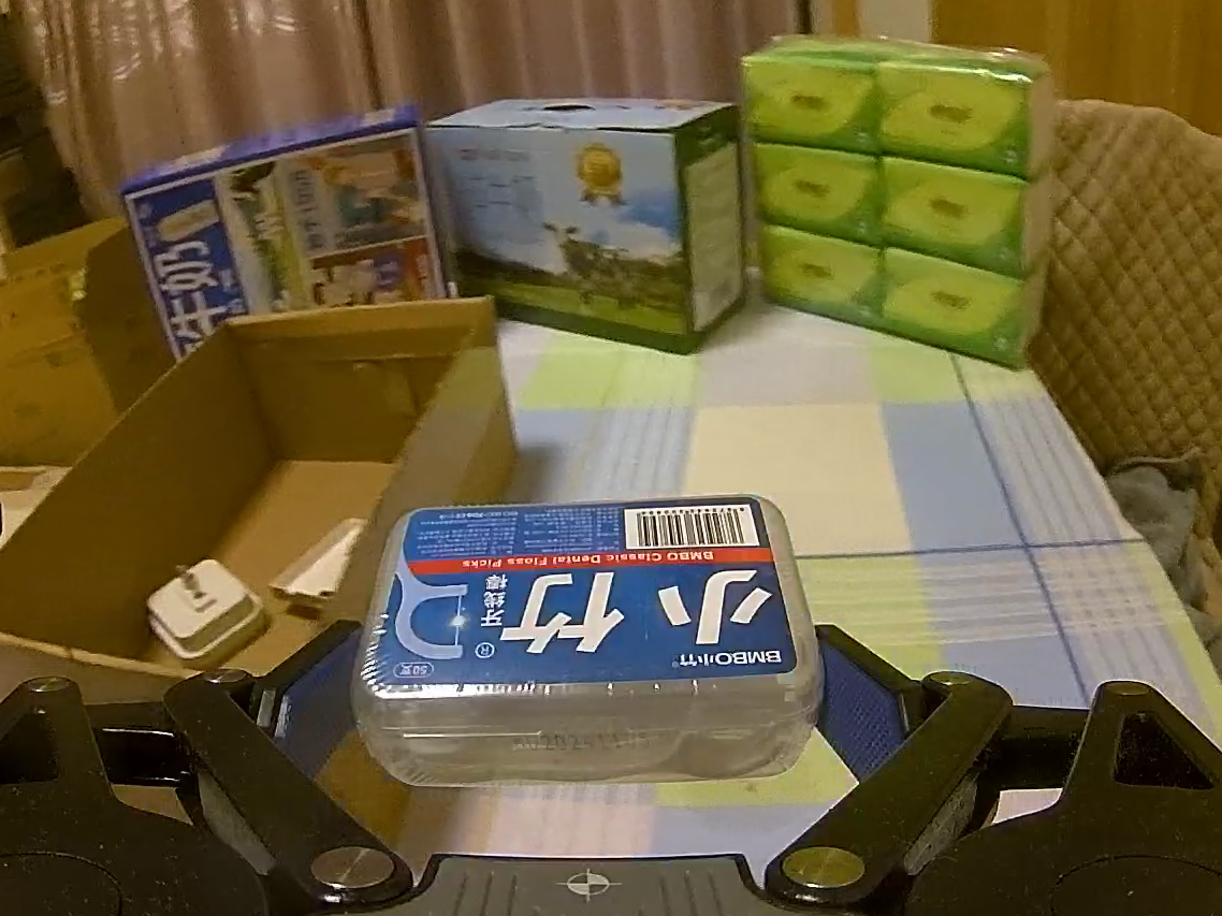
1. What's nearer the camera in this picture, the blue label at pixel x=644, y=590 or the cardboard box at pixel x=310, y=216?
the blue label
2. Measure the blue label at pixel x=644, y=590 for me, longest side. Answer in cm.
6.7 centimetres
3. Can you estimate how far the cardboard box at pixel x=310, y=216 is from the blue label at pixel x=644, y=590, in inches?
24.6 inches
